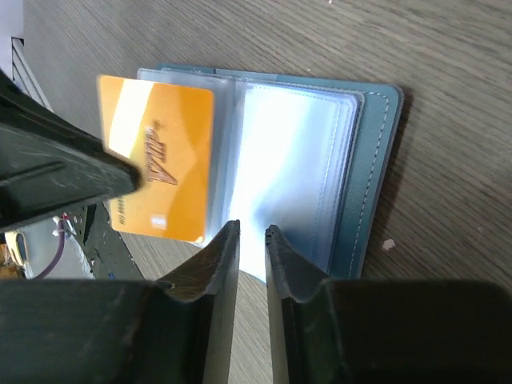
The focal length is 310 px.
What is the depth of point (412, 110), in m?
0.10
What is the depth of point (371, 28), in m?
0.11
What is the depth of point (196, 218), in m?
0.17
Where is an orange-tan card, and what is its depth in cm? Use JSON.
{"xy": [157, 123], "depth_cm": 14.8}
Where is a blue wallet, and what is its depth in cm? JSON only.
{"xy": [301, 144], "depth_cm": 12.8}
